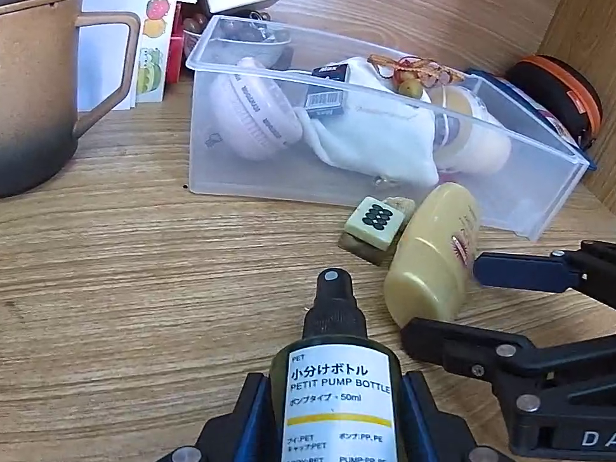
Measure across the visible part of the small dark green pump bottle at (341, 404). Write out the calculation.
Actual span ≈ 3.4 cm
Opposite edges: (272, 404), (399, 404)
Span in pixels = 399 - 272 = 127 px
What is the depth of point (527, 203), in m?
0.248
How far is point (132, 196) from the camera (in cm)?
18.2
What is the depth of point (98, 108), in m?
0.174
